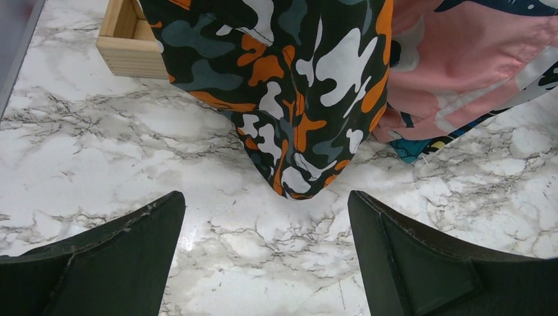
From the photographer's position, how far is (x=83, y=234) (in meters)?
0.09

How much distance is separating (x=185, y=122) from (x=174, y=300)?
205 millimetres

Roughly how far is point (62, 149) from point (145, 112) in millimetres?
100

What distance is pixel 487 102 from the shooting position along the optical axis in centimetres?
22.5

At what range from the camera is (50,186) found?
311 mm

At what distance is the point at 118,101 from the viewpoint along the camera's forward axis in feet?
1.18

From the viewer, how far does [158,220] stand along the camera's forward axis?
114mm

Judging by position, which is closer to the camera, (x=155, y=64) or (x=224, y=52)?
(x=224, y=52)

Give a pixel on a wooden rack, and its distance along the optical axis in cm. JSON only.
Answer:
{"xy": [128, 49], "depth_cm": 33.2}

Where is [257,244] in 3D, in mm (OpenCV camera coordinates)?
(-27, 93, 318)

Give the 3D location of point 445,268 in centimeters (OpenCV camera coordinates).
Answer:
(3.8, 2.5, 6.5)

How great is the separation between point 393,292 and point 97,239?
3.69 inches

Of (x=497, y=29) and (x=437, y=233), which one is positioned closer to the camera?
(x=437, y=233)

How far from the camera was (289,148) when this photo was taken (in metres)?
0.24

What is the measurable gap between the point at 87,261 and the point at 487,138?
1.638 feet

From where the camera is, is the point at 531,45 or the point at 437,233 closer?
the point at 437,233

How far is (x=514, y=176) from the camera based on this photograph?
0.40 metres

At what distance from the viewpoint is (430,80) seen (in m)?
0.24
